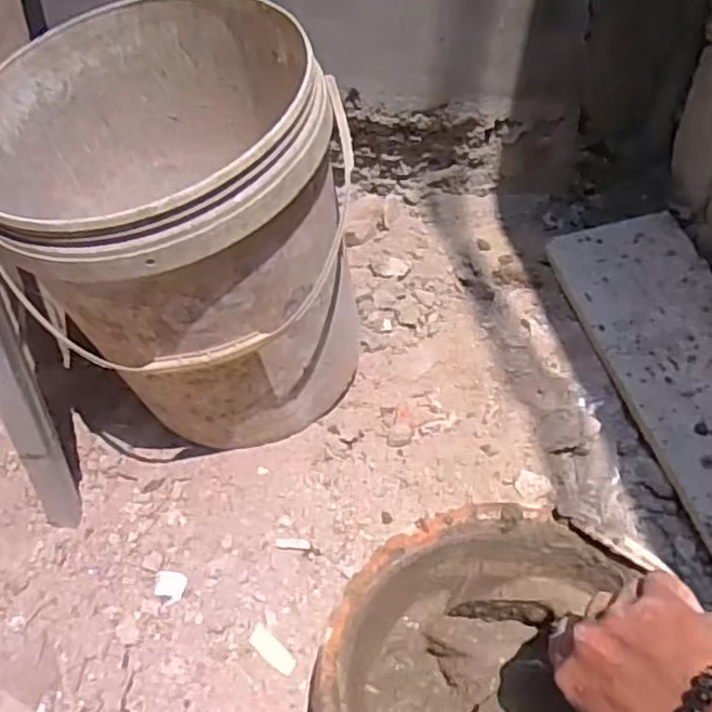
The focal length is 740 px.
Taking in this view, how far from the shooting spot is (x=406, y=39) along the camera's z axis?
890mm

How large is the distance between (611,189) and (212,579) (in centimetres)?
76.1

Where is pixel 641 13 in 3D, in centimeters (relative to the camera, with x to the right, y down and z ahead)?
(34.1, -40.9, 87.7)

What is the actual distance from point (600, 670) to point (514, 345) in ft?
1.756

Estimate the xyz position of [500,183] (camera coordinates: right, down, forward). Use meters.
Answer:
(0.204, -0.245, 1.042)

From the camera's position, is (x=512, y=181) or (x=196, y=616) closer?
(x=196, y=616)

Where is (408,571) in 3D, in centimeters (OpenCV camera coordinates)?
(3.9, 15.9, 54.7)

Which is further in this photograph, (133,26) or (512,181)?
(512,181)

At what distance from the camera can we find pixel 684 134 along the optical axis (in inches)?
37.75

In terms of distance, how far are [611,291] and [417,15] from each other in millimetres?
408

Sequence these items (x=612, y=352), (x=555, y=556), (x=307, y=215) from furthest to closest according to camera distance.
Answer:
1. (x=612, y=352)
2. (x=307, y=215)
3. (x=555, y=556)

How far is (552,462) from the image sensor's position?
2.519 ft

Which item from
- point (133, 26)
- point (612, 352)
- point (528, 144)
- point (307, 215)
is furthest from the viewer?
point (528, 144)

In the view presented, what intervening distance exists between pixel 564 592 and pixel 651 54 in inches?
26.99

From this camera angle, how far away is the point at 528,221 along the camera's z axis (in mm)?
1038

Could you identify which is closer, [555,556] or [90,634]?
[555,556]

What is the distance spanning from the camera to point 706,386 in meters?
0.799

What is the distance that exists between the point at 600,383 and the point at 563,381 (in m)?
0.051

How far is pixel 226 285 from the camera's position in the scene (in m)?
0.596

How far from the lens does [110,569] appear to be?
715 mm

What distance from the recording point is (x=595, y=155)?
3.299ft

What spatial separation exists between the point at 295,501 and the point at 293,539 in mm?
43

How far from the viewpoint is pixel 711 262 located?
0.919m
